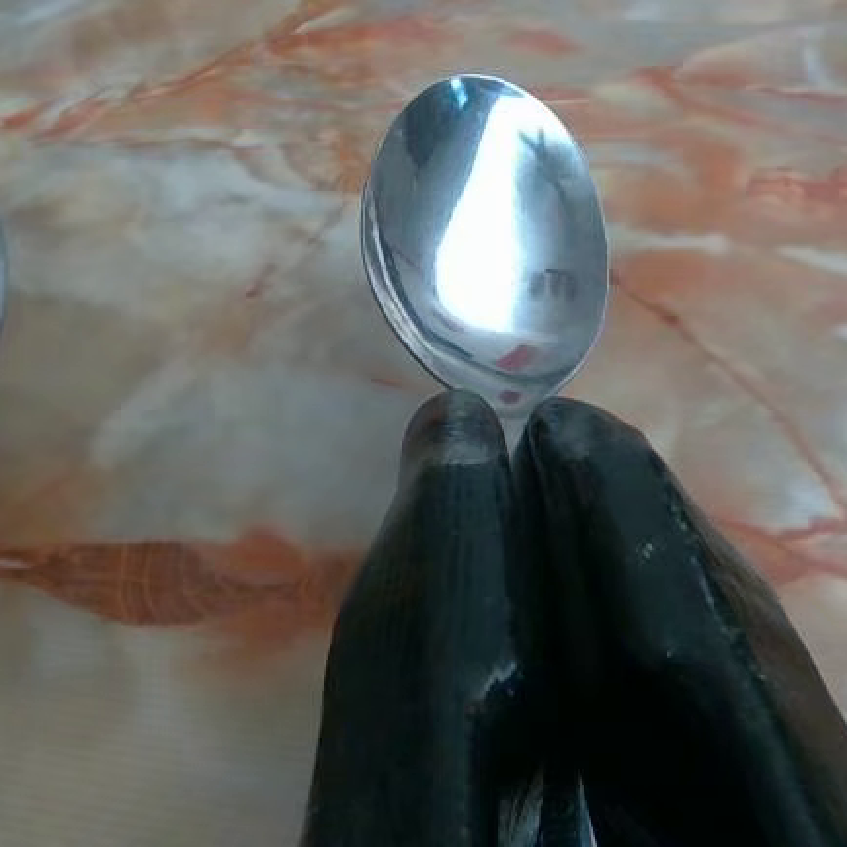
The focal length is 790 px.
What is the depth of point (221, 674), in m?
0.11
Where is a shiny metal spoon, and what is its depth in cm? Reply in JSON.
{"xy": [483, 227], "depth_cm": 13.0}
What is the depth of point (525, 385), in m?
0.13
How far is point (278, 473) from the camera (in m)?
0.13
